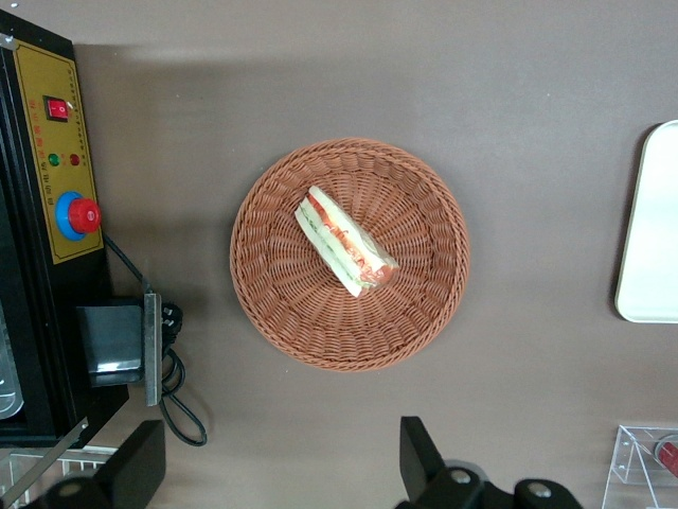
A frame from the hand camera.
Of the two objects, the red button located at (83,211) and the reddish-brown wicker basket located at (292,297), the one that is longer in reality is the reddish-brown wicker basket.
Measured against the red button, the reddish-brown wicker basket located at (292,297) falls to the right in the image.
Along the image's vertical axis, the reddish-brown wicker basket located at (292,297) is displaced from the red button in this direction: down.
